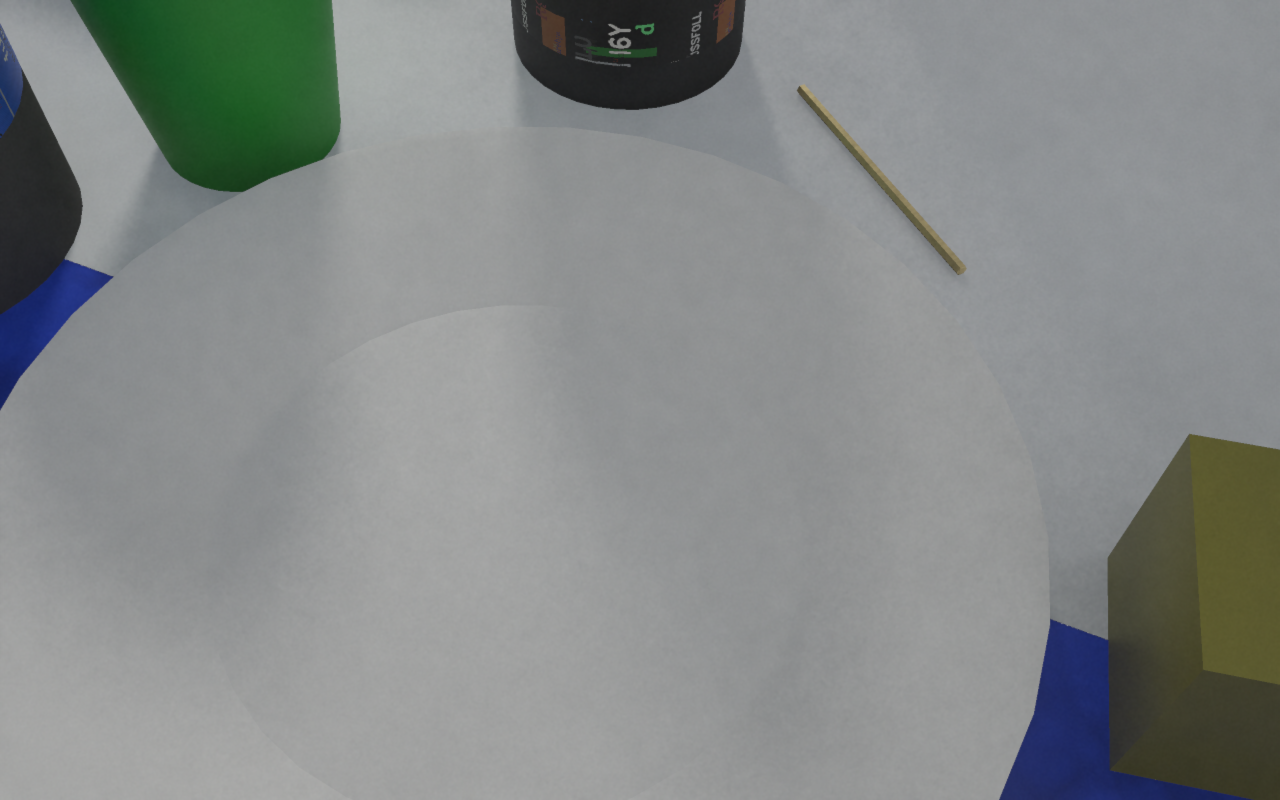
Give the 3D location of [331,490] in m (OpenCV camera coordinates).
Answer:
(-0.067, 0.020, 0.269)

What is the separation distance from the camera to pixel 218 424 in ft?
0.902

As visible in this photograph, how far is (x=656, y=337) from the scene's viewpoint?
29.5cm

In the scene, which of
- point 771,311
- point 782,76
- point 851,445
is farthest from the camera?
point 782,76

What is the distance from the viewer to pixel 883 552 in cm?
25.5

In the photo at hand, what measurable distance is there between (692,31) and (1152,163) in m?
0.131

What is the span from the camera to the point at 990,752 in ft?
0.724

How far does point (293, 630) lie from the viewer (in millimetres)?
249

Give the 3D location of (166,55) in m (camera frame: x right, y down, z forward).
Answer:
(-0.109, -0.079, 0.284)

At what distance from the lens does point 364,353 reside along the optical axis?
0.954ft

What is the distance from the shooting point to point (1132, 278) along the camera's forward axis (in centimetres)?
31.3

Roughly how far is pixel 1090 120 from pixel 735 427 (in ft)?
0.497

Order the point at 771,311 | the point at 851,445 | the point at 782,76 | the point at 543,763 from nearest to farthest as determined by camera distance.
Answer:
the point at 543,763 → the point at 851,445 → the point at 771,311 → the point at 782,76

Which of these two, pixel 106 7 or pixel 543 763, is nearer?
pixel 543 763

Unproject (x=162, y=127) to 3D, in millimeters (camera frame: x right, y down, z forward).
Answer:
(-120, -68, 310)

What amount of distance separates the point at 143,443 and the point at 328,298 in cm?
5.5

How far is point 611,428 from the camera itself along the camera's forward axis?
0.279 meters

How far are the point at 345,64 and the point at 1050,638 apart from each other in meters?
0.247

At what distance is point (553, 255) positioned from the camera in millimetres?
304

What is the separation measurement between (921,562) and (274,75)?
190mm

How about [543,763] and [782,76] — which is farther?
[782,76]

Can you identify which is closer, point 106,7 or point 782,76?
point 106,7
